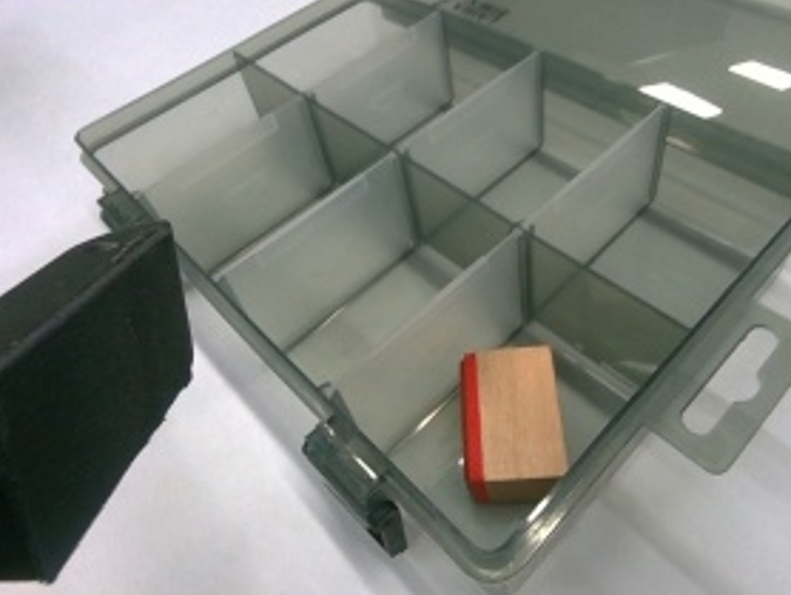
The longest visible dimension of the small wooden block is 3.7 centimeters.
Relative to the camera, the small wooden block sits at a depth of 14.5 centimeters.
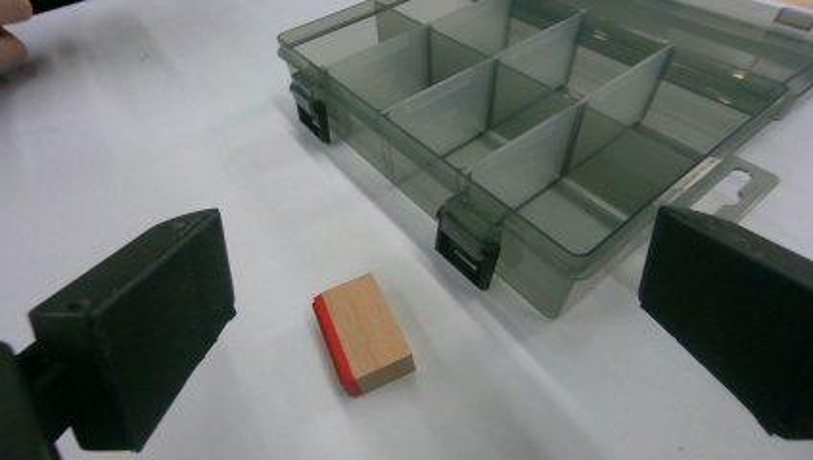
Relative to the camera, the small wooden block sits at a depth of 13.3 centimeters.
